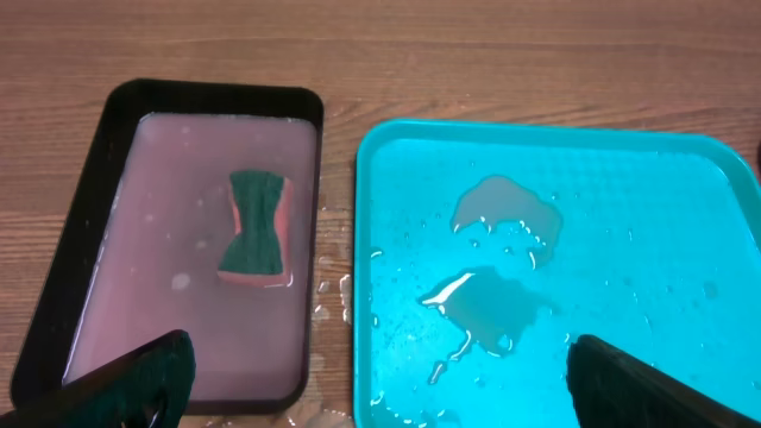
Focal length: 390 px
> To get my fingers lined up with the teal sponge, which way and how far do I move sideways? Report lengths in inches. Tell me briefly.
Best guess: 3.8 in to the left.
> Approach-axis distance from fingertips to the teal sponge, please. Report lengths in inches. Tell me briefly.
The teal sponge: 7.8 in.
